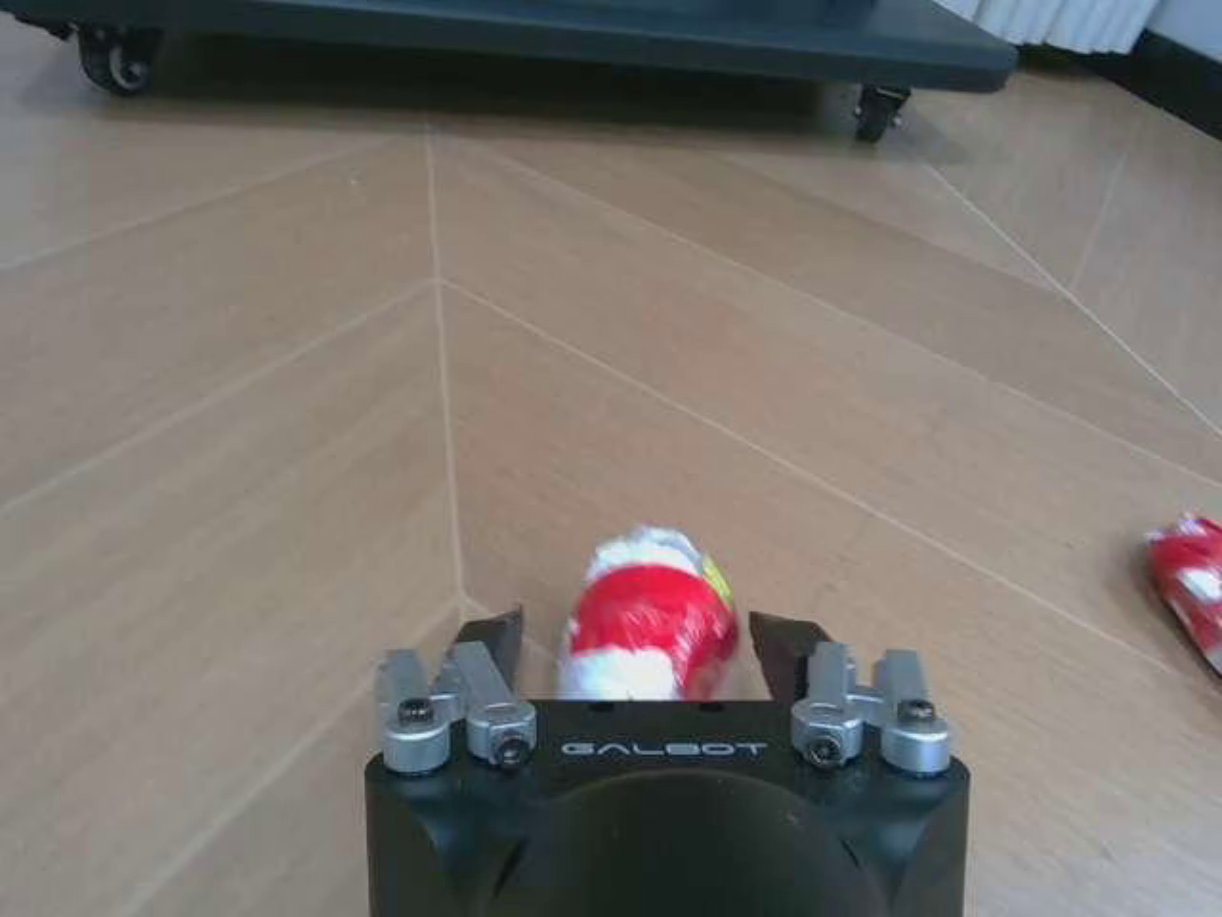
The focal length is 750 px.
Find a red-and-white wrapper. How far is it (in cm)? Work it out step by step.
Position in the image: (648, 616)
Opposite edges: (571, 614), (736, 614)
Size in the image = 736 - 571 = 165 px
True size: about 4.6 cm
Depth = focal length * true size / size in the image = 750 * 4.6 / 165 = 20.9 cm
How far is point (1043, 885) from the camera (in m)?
0.21
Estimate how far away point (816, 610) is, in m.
0.27
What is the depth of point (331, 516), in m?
0.27
